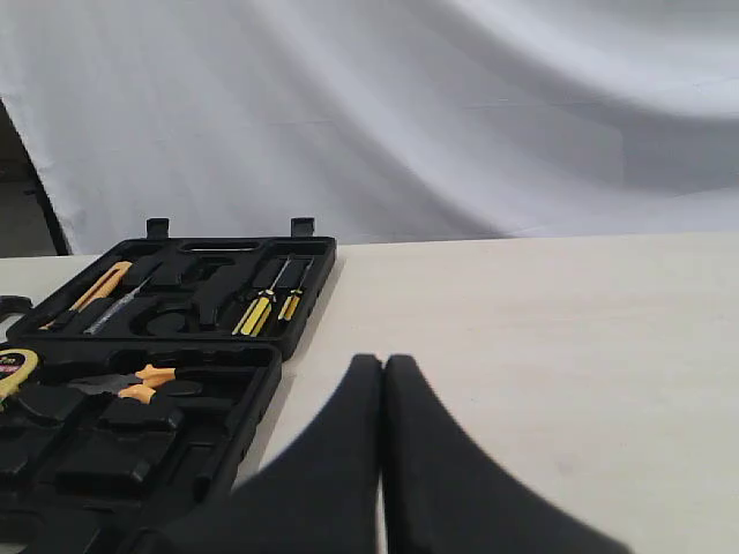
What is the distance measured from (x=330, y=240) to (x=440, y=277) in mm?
141

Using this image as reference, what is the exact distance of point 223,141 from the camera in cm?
100.6

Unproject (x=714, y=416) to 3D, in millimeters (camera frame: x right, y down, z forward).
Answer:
(242, 114, 403)

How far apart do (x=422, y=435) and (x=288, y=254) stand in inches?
23.49

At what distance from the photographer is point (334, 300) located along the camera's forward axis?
0.595 metres

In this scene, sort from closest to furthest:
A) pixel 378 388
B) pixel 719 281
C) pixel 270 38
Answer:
pixel 378 388
pixel 719 281
pixel 270 38

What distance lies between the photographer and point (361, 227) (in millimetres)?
1003

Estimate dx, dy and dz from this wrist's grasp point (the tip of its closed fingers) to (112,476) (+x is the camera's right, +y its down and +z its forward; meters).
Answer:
(-0.163, 0.106, 0.241)

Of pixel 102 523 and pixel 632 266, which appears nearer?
pixel 102 523

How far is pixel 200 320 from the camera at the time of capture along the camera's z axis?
0.535m

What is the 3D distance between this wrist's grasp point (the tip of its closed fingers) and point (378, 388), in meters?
0.024

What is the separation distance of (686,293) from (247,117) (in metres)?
0.715

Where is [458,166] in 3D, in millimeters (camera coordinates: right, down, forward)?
(144, -139, 907)

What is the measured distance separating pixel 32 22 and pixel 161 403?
2.947ft

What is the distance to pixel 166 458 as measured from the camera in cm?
38.1

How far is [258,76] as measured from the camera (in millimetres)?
934

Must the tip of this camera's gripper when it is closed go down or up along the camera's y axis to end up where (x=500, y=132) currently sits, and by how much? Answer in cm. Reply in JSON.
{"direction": "up", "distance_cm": 21.9}

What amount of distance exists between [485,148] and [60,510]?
2.376 feet

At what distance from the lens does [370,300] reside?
589 mm

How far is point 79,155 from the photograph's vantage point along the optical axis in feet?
3.592

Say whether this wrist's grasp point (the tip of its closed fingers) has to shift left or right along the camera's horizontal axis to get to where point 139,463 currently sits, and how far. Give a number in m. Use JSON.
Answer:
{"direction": "left", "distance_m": 0.149}

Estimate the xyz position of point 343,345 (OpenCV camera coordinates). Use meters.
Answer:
(-0.023, 0.083, 0.517)

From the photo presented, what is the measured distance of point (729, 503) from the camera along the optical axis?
0.337m

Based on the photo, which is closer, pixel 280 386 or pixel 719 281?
pixel 280 386

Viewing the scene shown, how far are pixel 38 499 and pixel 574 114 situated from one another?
0.782m

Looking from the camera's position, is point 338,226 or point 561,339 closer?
point 561,339

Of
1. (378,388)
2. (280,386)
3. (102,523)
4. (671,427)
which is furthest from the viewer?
(280,386)
